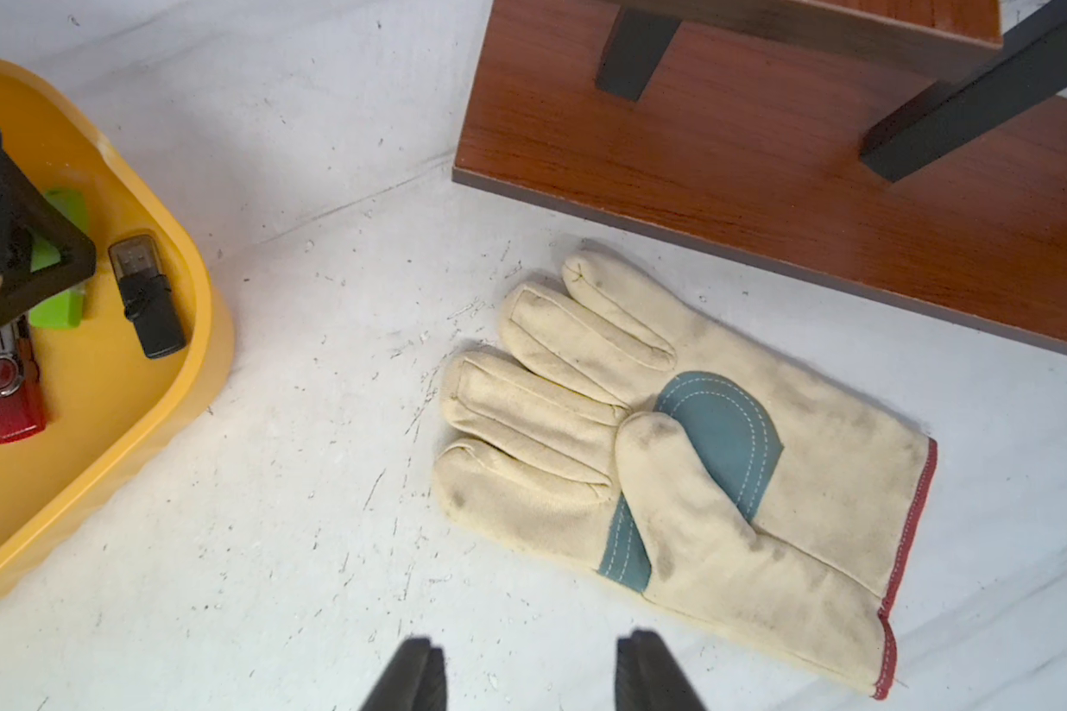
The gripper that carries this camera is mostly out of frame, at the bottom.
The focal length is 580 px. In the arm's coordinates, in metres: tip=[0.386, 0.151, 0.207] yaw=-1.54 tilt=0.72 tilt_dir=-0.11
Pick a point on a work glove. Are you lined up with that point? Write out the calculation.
Work glove: pixel (741, 475)
Where the gripper would land if lowered vertically: (478, 551)
Gap right in the picture ≈ 0.131 m
Gap up in the picture ≈ 0.036 m
Picture right, in the arm's axes = (cos(yaw), sin(yaw)) = (cos(-1.54), sin(-1.54)) = (0.031, -1.000)
Picture up, in the arm's axes = (-sin(yaw), cos(yaw)) = (1.000, 0.031)
Move = gap right × picture right + gap up × picture up = 0.131 × (0.031, -1.000) + 0.036 × (1.000, 0.031) = (0.040, -0.130) m
Goal = tip + move = (0.386, 0.151) + (0.040, -0.130) = (0.426, 0.021) m
Length of the move = √(0.040² + (-0.130)²) = 0.136 m
Lined up (within 0.02 m)? 0.136 ≥ 0.02, so no
